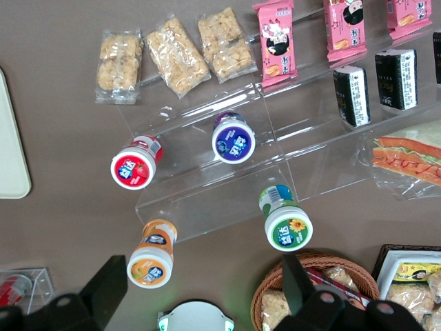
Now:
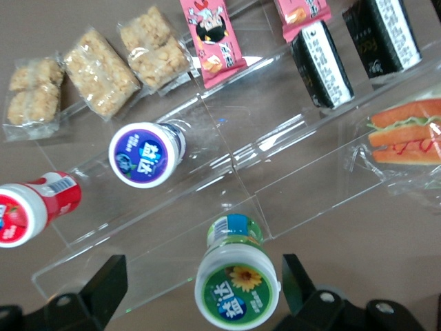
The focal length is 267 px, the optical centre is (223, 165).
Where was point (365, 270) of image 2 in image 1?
[340, 225]
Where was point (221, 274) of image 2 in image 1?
[285, 222]
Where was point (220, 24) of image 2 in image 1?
[285, 41]
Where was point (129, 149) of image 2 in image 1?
[227, 139]
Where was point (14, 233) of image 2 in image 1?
[138, 181]
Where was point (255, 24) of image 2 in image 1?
[304, 35]
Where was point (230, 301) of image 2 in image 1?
[286, 236]
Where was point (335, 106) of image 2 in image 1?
[357, 126]
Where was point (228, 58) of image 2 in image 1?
[285, 67]
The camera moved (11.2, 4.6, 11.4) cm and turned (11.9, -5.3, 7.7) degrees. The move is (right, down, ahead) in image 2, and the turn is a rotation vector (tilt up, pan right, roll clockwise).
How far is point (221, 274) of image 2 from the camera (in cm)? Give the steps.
Match in image 1: (285, 222)
Lens distortion: small
Corrected for the turn = (285, 222) rotated by (-11.9, 5.3, -7.7) degrees = (329, 274)
Disparity in x = 329 - 221 = 108 px
Pixels from centre = 329 - 223 = 106 px
Depth = (focal length * move right - pixels from centre * move ahead) / disparity = (267 * 11.2 - 106 * 11.4) / 108 = (2990.4 - 1208.4) / 108 = 1782 / 108 = 16.5 cm
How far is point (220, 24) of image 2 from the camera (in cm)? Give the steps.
Match in image 1: (285, 41)
Lens distortion: small
Corrected for the turn = (285, 41) rotated by (-11.9, 5.3, -7.7) degrees = (293, 93)
Disparity in x = 293 - 220 = 73 px
Pixels from centre = 293 - 223 = 70 px
Depth = (focal length * move right - pixels from centre * move ahead) / disparity = (267 * 11.2 - 70 * 11.4) / 73 = (2990.4 - 798) / 73 = 2192.4 / 73 = 30.0 cm
